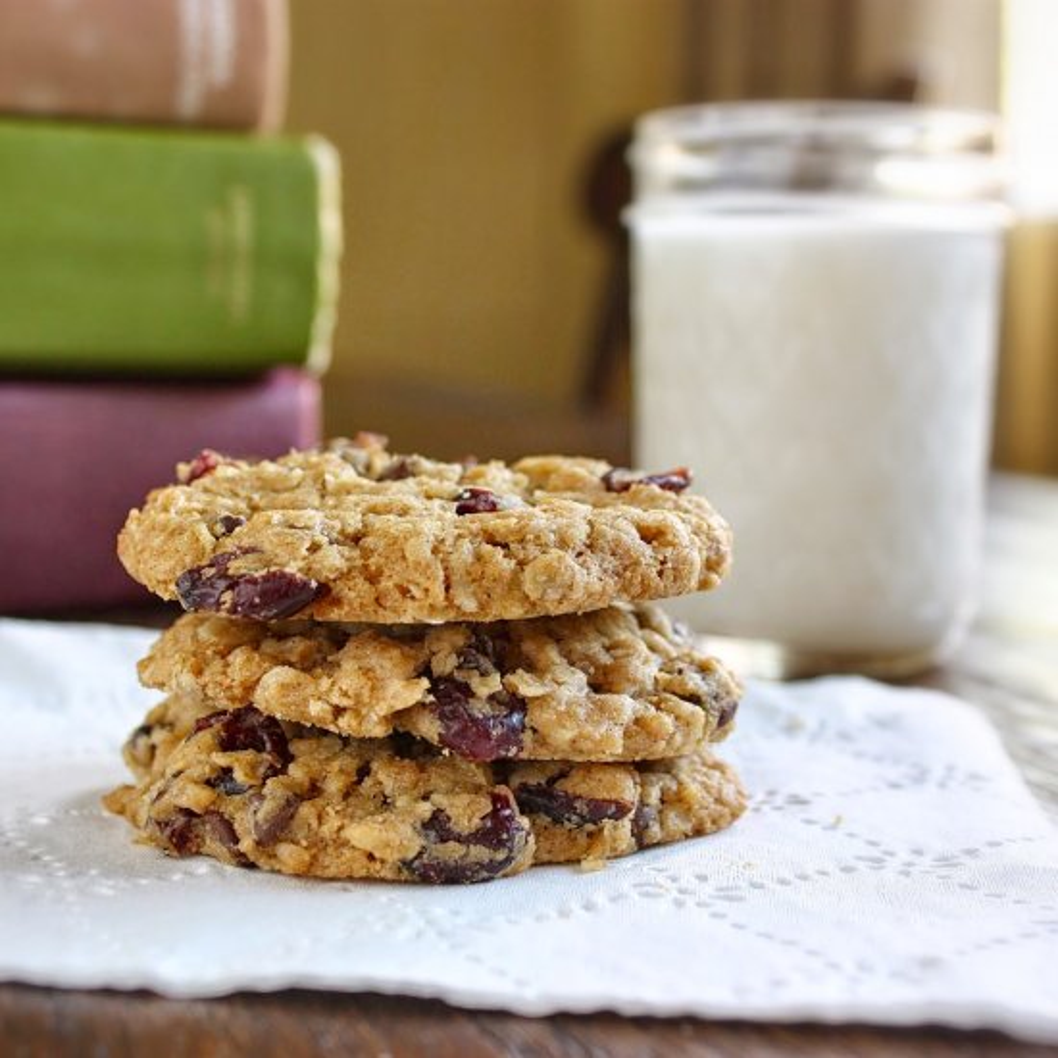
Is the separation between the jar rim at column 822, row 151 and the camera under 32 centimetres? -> nope
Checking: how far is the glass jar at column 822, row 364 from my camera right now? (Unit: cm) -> 45.9 centimetres
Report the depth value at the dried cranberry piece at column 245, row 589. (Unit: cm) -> 31.7 centimetres
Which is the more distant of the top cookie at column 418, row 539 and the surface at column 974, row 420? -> the surface at column 974, row 420
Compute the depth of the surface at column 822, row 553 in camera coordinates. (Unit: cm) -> 46.1 centimetres
